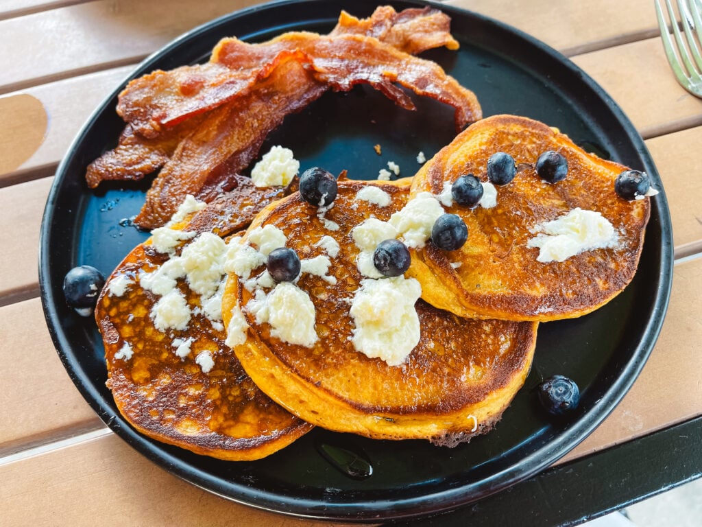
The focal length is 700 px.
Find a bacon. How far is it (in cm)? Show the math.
Position in the image: (260, 99)
Edges: (89, 167), (448, 35)
Size in pixels = √((448 - 89)² + (167 - 35)²) = 382 px
Real size ≈ 18.4 cm
Distance from the camera = focal length · real size / size in pixels = 700 · 18.4 / 382 = 33.7 cm
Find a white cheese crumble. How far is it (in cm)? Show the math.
Position in the image: (572, 235)
Edges: (526, 245), (612, 226)
Size in pixels = √((612 - 526)² + (245 - 226)²) = 88 px
Real size ≈ 3.4 cm
Distance from the camera = focal length · real size / size in pixels = 700 · 3.4 / 88 = 27.0 cm
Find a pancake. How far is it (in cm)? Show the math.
Position in the image: (331, 359)
Edges: (230, 245), (500, 416)
Size in pixels = √((500 - 230)² + (416 - 245)²) = 320 px
Real size ≈ 11.5 cm
Distance from the camera = focal length · real size / size in pixels = 700 · 11.5 / 320 = 25.2 cm
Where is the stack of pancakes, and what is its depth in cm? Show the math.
Position in the image: (332, 364)
Edges: (117, 399), (648, 213)
Size in pixels = √((648 - 117)² + (399 - 213)²) = 563 px
Real size ≈ 20.9 cm
Distance from the camera = focal length · real size / size in pixels = 700 · 20.9 / 563 = 26.0 cm
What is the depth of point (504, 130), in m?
0.305
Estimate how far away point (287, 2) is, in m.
0.372
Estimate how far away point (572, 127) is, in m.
0.342
